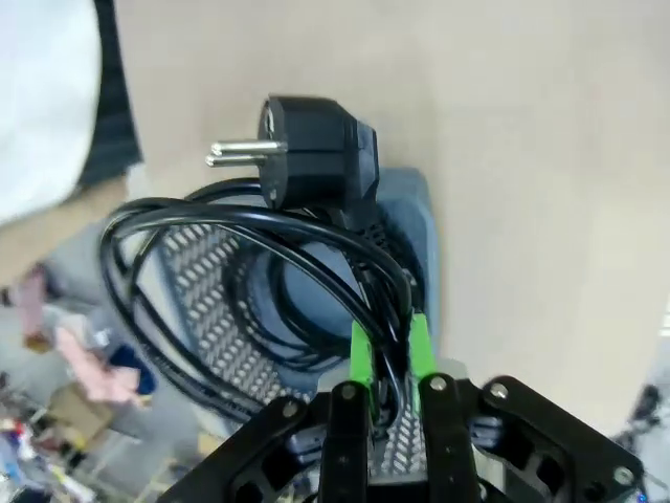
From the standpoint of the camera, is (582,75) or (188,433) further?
(188,433)

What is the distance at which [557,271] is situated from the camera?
0.334m

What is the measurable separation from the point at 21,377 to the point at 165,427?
1.343 meters

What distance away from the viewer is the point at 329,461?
82mm

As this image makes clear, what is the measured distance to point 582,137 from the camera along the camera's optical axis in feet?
0.902

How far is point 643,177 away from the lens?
0.269 m

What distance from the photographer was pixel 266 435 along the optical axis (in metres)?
0.093

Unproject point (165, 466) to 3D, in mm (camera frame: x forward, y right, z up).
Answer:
(2807, -1529, -1875)

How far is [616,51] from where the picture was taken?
9.06 inches

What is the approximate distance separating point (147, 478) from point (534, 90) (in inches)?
166.05

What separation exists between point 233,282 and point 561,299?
0.341m

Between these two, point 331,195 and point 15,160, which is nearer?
point 331,195

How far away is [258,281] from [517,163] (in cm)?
28.5

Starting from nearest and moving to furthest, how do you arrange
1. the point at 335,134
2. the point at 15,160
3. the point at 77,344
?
the point at 335,134 → the point at 15,160 → the point at 77,344

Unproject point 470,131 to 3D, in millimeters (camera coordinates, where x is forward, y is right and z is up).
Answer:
(303, 116, 109)

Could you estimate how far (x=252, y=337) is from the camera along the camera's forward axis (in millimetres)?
417

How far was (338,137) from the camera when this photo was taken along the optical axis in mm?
145

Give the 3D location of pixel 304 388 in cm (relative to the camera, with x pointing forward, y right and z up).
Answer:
(48.0, -4.3, -17.2)

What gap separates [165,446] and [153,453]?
1.117ft

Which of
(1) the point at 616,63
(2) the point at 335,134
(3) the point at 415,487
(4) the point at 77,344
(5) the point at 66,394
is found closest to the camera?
(3) the point at 415,487

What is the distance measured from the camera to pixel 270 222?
0.430 ft

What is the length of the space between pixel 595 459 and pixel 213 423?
267.9cm
